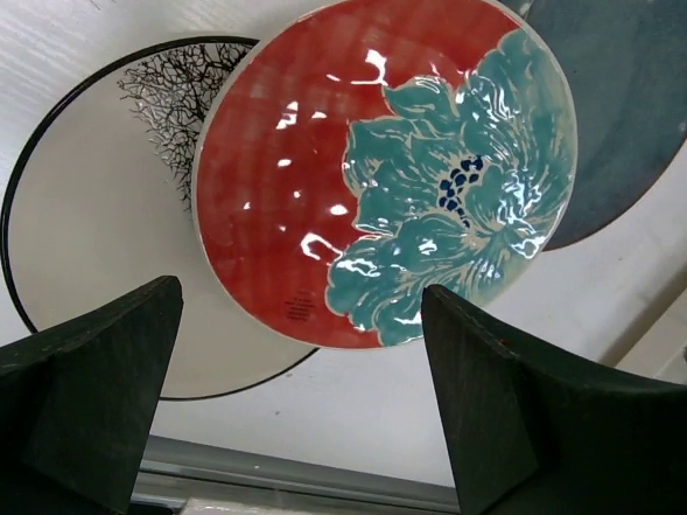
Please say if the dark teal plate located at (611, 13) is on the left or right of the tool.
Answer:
Right for the dark teal plate located at (611, 13).
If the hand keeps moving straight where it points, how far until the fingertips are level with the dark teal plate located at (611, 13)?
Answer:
It's 21.2 centimetres.
